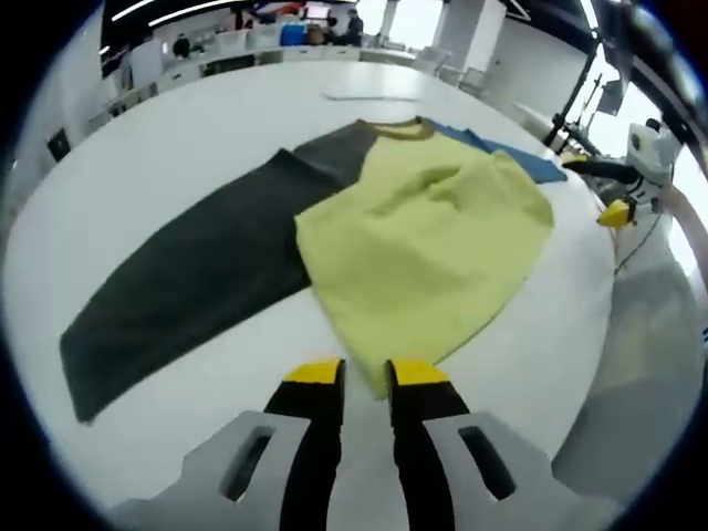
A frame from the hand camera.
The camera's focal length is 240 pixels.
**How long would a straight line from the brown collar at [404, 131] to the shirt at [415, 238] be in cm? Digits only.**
22.0

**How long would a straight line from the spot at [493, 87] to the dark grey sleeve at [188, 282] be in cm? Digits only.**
545.3

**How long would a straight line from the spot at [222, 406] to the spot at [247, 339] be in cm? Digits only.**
4.4

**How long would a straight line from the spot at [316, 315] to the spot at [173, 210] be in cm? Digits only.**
16.9

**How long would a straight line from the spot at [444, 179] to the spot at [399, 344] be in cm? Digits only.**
16.2

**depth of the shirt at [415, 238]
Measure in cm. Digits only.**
17.3

